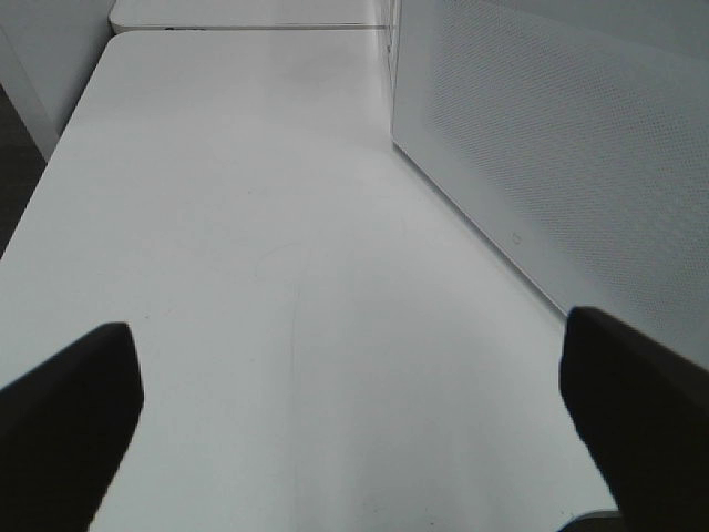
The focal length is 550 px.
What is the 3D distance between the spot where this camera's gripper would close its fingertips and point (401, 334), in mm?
298

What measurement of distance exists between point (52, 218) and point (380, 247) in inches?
11.52

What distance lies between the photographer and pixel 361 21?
2.328 ft

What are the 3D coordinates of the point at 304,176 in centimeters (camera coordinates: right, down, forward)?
(-4.7, -6.3, 52.5)

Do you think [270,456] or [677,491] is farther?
[270,456]

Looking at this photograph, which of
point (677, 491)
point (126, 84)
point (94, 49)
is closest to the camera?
point (677, 491)

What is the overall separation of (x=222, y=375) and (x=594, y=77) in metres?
0.307

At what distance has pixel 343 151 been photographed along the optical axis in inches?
21.60

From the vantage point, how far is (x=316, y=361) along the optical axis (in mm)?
399

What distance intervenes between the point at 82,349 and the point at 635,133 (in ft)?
0.956

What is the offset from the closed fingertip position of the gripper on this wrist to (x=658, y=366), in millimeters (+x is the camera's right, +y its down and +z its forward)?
(52, -11, -27)

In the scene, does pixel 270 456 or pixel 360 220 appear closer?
pixel 270 456

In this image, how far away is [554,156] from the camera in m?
0.356

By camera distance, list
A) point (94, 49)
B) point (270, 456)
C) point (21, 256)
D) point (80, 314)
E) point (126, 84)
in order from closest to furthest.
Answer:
point (270, 456), point (80, 314), point (21, 256), point (126, 84), point (94, 49)

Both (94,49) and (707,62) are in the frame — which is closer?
(707,62)

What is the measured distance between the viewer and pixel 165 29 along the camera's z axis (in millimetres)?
702

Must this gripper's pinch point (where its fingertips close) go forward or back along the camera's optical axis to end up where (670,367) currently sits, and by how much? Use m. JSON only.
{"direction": "back", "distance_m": 0.027}

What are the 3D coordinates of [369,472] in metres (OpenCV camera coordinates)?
(0.011, 0.146, 0.349)

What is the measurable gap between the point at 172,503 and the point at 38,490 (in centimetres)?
29.0

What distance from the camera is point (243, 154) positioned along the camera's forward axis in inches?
21.52

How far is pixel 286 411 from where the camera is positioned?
1.230ft

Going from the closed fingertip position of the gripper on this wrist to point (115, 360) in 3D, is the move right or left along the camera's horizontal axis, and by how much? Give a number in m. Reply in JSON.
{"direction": "left", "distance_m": 0.046}

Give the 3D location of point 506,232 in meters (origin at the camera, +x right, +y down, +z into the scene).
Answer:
(0.123, -0.008, 0.437)

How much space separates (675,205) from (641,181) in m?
0.022

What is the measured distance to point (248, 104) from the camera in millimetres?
599

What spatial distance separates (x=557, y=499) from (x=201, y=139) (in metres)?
0.445

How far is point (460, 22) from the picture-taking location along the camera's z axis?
0.386 meters
